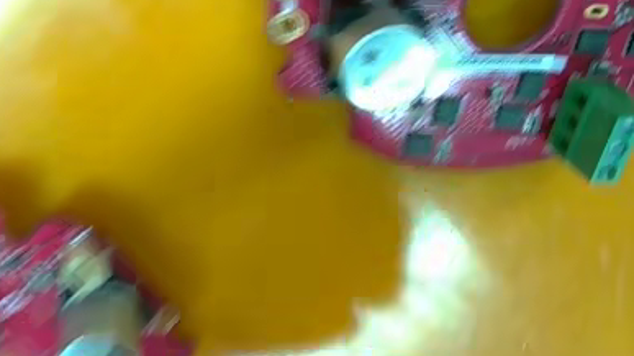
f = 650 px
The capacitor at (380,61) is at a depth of 10.6 cm.
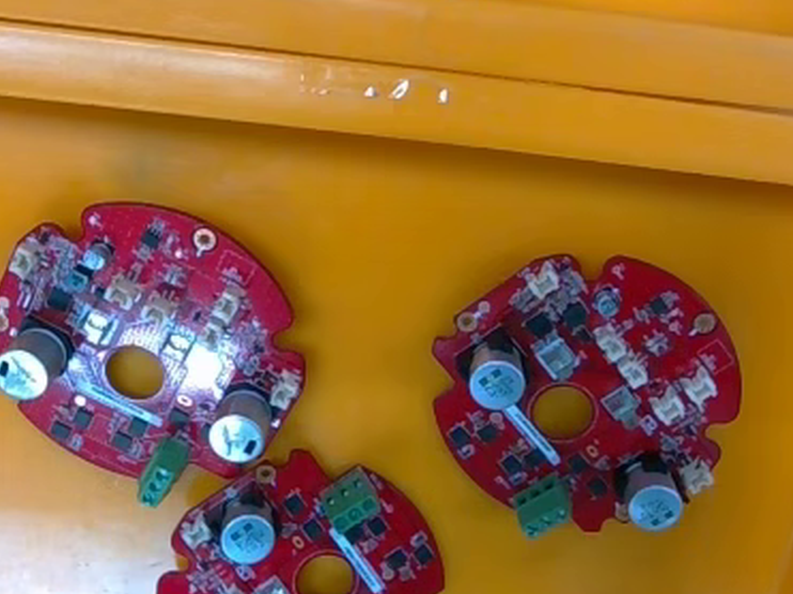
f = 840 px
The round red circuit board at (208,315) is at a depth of 24.1 cm.
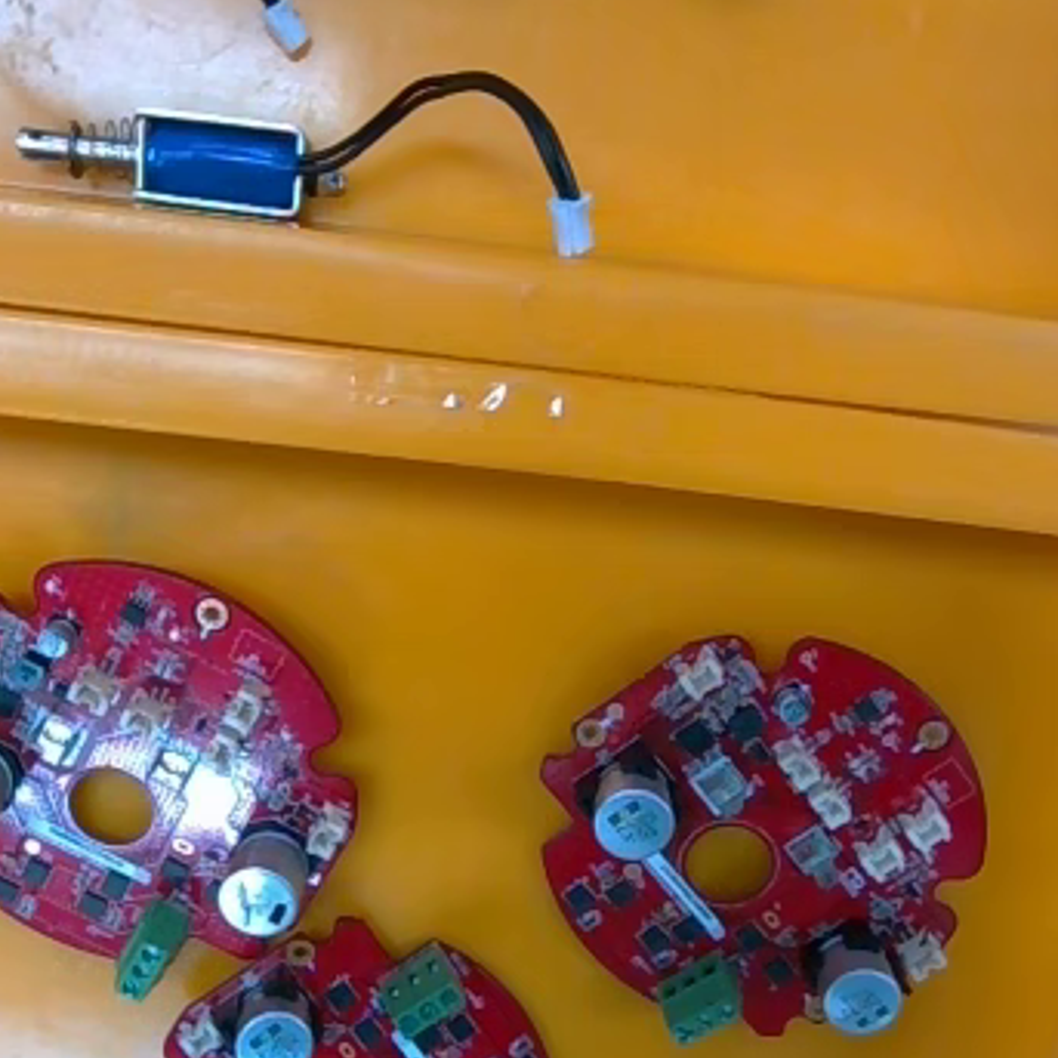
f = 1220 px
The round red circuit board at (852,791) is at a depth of 24.9 cm.
